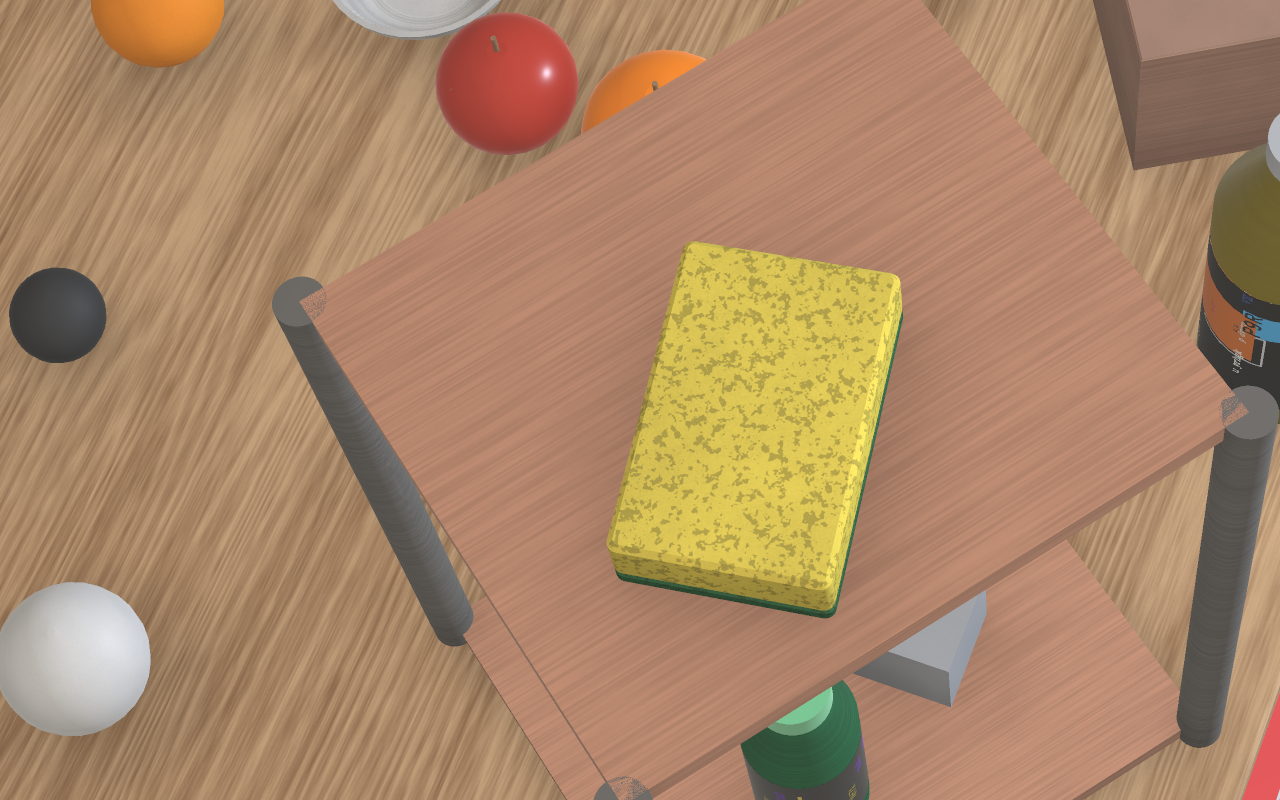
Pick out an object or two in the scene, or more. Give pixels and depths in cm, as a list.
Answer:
- bottle [811,752]: 115.4 cm

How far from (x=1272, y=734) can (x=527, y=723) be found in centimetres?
88.1

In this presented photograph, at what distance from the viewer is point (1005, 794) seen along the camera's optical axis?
1.245 metres

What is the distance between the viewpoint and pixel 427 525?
1.204m

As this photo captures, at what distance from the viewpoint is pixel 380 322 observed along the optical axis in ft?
3.356

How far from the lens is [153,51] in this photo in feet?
4.631

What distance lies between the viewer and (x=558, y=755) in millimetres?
1273

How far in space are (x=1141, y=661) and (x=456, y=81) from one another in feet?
1.289

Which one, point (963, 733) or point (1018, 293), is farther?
point (963, 733)

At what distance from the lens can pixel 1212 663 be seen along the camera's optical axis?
1.162 metres

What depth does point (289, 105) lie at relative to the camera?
4.693ft

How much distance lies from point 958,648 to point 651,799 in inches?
12.27

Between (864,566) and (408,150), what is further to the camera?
(408,150)

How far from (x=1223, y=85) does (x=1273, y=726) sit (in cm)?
81.7

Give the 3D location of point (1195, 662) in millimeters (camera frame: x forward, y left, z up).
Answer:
(1169, -211, -100)

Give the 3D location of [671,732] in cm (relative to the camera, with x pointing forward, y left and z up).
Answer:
(95.2, -1.0, -10.3)

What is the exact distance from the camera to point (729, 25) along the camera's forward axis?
4.663 feet
